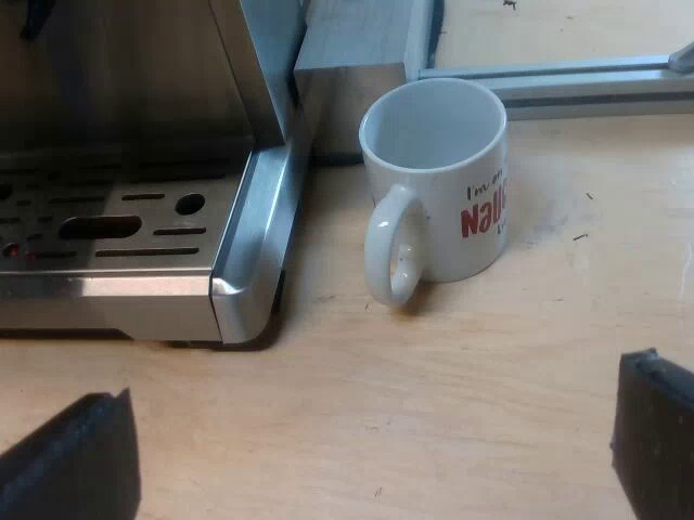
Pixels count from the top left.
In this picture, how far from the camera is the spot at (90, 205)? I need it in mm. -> 430 mm
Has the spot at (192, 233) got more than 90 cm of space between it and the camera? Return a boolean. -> False
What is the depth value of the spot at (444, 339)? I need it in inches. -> 15.1 in
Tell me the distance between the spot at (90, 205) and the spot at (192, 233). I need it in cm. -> 8.0 cm
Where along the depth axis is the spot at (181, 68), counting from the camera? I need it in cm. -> 40.9 cm
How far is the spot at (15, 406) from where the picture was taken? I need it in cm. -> 40.8 cm
